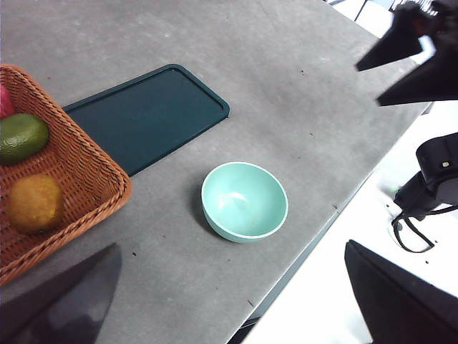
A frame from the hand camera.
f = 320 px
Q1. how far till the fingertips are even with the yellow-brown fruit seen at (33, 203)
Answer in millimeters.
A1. 222 millimeters

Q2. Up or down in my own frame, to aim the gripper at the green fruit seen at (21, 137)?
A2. Down

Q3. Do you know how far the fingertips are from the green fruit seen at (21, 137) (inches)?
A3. 15.6 inches

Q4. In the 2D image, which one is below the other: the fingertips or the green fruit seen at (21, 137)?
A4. The fingertips

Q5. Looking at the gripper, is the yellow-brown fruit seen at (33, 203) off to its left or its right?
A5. Left

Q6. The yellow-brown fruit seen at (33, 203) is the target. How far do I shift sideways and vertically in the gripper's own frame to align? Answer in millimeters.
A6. Left: 223 millimeters, then down: 87 millimeters

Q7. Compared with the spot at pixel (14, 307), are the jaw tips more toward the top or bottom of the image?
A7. Top

